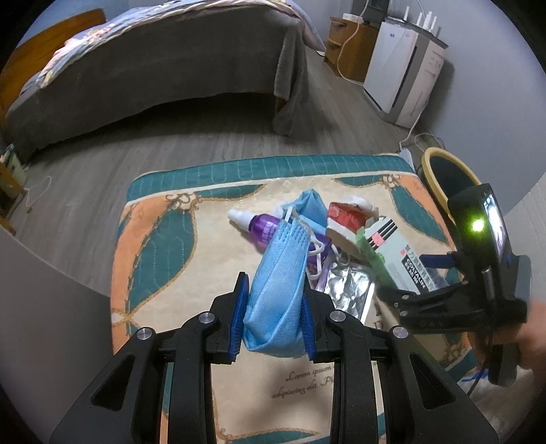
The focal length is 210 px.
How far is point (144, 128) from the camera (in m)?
0.731
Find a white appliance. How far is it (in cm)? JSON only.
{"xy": [408, 90], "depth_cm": 73.6}
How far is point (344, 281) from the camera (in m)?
0.222
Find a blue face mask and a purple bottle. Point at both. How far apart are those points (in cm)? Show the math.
Blue face mask: at (272, 332), depth ≈ 8.0 cm
Purple bottle: at (260, 225), depth ≈ 23.0 cm
Gap in the image plane ≈ 4.6 cm
Depth gap = 23.0 - 8.0 = 15.0 cm
Total distance = √(gap in the image plane² + depth gap²) = √(4.6² + 15.0²) = 15.7 cm
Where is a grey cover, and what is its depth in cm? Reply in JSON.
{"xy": [213, 51], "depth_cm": 49.4}
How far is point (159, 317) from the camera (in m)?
0.191
